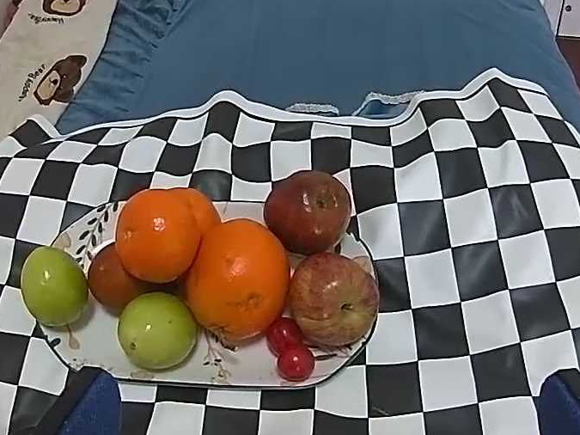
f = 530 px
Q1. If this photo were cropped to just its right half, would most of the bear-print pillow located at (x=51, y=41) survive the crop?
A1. no

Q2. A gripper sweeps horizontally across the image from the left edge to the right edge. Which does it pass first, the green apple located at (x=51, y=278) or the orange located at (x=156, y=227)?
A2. the green apple

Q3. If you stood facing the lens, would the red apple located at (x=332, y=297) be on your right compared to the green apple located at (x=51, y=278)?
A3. no

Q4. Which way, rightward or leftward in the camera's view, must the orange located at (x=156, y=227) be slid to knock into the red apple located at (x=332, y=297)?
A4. rightward

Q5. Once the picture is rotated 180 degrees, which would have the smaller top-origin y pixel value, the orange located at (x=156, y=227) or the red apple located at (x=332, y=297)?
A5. the red apple

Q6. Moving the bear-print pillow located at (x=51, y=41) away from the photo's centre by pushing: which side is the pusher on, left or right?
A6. right

